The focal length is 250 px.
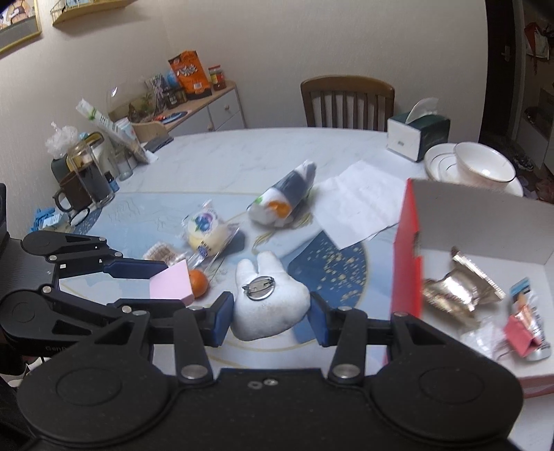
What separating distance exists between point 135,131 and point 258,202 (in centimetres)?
78.9

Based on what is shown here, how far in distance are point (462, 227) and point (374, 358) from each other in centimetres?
19.6

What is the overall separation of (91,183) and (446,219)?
2.407 ft

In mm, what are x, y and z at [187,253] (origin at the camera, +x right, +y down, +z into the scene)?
(-120, 24, 356)

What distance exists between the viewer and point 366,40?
85.0 cm

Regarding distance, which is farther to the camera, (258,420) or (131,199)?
(131,199)

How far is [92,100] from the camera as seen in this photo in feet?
2.514

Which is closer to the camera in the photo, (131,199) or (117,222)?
(117,222)

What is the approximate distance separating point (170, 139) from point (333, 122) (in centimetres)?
81.4

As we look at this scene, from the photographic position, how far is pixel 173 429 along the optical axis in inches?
1.40

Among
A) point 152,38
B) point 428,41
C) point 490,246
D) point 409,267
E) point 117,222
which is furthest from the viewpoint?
point 152,38

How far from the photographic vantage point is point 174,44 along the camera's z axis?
108.3cm

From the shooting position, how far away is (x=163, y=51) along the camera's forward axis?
106.3 cm

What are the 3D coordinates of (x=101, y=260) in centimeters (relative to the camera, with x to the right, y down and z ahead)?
(-14.2, 2.0, 18.3)

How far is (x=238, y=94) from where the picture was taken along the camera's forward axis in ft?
4.086

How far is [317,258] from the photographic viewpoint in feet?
1.110

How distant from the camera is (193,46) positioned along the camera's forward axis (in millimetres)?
1079

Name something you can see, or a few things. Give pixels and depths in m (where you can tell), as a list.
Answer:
- box already held foil wrappers (457,281): 0.223 m
- small orange (198,283): 0.313 m
- white plush brooch (268,305): 0.133 m
- red box (407,243)
